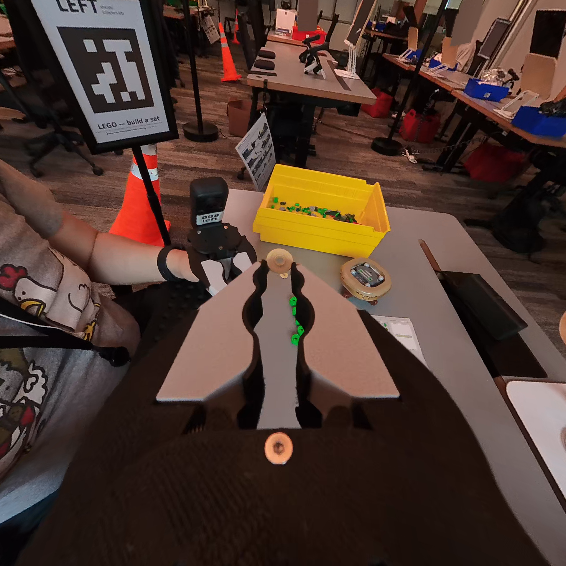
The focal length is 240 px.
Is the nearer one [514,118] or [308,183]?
[308,183]

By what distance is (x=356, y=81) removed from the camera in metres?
1.628

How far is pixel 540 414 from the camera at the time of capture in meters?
0.383

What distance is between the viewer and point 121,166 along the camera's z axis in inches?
80.54

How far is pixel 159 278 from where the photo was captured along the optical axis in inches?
17.51

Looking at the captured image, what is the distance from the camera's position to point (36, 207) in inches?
13.79

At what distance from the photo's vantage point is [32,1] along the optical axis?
0.437 metres

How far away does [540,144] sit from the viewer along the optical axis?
151.5cm

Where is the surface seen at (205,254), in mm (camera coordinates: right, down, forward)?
(-108, -40, 330)

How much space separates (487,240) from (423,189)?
799mm

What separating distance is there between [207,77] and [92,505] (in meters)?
5.793

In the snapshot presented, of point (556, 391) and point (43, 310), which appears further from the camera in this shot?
point (556, 391)

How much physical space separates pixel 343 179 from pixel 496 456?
2.026 feet

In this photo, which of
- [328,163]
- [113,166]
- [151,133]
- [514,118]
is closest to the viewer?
[151,133]

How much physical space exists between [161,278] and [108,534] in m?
0.452

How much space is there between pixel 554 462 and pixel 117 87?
43.96 inches

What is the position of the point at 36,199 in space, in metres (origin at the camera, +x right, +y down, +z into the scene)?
(-0.364, -0.123, 0.351)

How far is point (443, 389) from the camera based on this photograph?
6.6 centimetres

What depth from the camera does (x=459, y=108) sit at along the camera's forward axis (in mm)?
2263

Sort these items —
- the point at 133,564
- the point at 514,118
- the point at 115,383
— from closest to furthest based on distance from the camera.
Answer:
the point at 133,564 < the point at 115,383 < the point at 514,118

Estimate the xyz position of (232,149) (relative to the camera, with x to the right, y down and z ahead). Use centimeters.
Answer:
(-53.4, -140.2, 249.6)

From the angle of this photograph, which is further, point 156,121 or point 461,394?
point 156,121

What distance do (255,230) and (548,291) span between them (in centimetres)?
222.5

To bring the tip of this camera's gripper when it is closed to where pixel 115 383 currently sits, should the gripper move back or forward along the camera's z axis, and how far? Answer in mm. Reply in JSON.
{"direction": "forward", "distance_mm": 214}

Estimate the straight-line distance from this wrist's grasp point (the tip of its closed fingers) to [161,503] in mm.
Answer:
124

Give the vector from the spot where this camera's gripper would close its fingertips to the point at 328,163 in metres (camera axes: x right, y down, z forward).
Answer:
(0.492, -1.283, 2.421)

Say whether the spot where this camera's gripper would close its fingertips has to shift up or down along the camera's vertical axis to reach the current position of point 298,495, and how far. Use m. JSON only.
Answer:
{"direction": "down", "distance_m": 0.052}
